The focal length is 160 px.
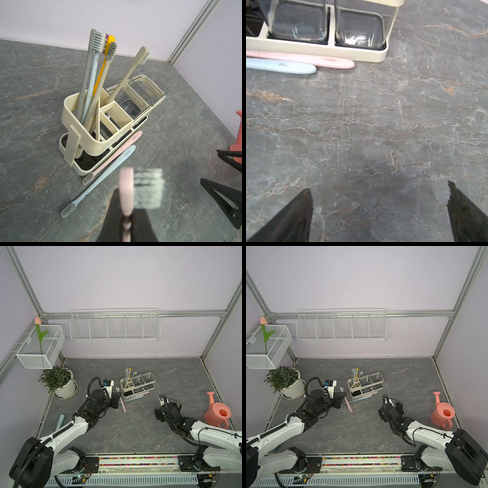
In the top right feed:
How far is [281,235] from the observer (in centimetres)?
7.3

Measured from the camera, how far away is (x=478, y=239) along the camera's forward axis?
68 millimetres

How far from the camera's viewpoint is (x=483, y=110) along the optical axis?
0.230 metres

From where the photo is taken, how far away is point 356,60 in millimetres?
220

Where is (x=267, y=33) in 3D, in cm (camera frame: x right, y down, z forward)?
(-12.0, -10.0, 19.5)

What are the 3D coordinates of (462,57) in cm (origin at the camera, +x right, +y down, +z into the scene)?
(17.4, -10.8, 26.6)

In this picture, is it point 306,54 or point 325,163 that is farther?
point 306,54

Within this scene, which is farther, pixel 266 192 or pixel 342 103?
pixel 342 103

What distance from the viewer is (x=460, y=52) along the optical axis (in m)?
0.271

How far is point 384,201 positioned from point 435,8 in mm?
355

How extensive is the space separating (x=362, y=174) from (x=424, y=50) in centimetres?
21.3

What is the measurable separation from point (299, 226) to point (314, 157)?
0.083 meters

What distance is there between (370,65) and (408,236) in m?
0.196

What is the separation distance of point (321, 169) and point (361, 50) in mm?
147

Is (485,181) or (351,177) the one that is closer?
(351,177)

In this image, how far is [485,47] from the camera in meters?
0.290

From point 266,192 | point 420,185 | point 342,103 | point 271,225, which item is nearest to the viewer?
point 271,225

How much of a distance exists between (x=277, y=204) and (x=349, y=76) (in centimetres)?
14.9

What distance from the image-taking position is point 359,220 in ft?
0.509

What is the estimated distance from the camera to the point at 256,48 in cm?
19.5

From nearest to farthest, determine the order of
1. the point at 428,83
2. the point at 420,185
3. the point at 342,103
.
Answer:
1. the point at 420,185
2. the point at 342,103
3. the point at 428,83

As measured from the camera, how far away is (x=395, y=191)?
16.9cm

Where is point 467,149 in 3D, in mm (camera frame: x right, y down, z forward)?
(133, 34, 201)
